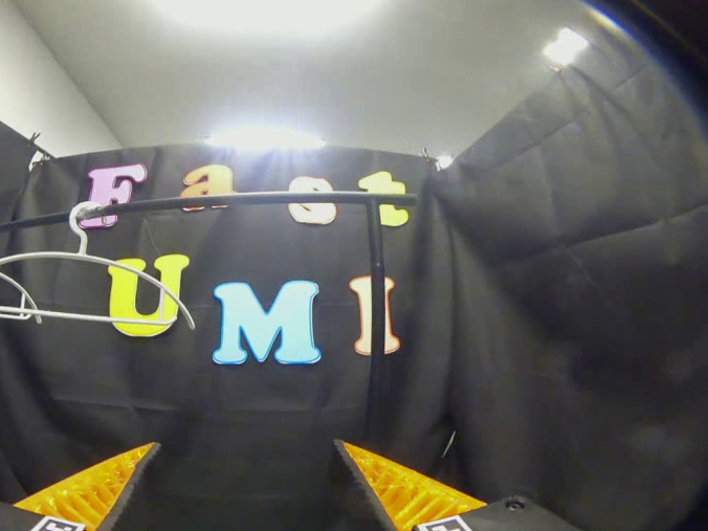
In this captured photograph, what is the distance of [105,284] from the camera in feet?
2.827

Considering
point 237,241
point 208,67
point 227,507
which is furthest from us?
point 208,67

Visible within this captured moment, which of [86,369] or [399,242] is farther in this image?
[399,242]

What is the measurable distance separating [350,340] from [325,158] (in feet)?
2.613

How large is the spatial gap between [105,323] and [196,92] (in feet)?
6.914

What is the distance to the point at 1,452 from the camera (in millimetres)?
447

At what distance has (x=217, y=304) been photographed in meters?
0.949

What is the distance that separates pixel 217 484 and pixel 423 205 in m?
1.279

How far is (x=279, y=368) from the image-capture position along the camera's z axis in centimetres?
90.6

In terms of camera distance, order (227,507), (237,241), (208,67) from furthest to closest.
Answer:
(208,67) > (237,241) > (227,507)

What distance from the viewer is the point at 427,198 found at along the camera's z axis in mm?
1275

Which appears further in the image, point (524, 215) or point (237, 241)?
point (237, 241)

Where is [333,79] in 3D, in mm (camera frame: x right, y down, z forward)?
(-22, -1496, 2047)

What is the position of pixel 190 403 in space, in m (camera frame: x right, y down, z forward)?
(-0.441, 0.441, 0.775)

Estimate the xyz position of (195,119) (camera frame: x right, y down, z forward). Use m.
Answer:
(-1.177, -1.417, 2.301)

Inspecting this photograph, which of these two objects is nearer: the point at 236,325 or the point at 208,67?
the point at 236,325

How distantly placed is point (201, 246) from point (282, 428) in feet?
2.322

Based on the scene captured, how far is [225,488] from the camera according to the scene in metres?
0.705

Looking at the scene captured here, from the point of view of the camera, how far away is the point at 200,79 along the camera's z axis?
1.866 meters

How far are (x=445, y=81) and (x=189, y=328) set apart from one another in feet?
7.773

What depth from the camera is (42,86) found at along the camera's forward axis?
1.234 meters

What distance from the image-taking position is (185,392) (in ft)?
2.577

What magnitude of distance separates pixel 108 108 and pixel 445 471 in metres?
3.343
